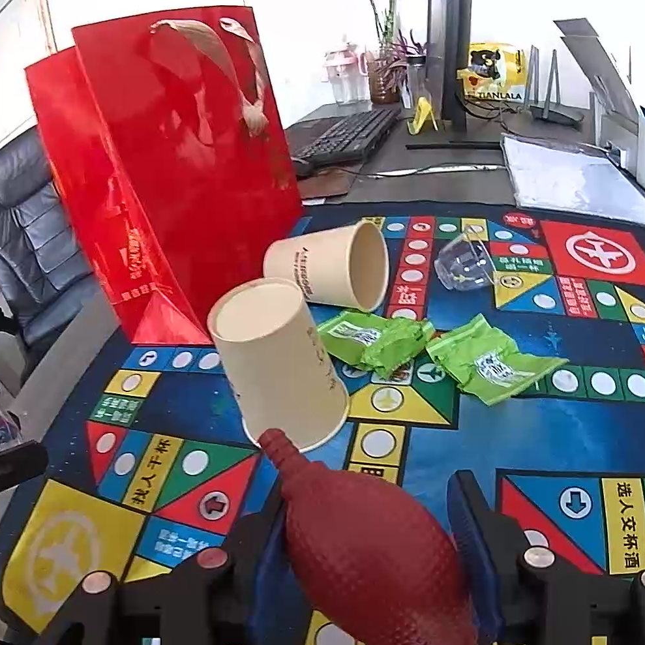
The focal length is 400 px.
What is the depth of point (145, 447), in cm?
25.7
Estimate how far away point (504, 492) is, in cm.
20.8
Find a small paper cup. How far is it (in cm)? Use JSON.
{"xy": [340, 267], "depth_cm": 28.3}
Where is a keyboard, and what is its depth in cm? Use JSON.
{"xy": [351, 140], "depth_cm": 64.7}
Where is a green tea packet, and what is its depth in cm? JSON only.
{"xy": [478, 355], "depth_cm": 25.5}
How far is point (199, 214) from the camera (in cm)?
30.7
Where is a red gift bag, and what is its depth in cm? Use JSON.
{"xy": [159, 125], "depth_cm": 23.4}
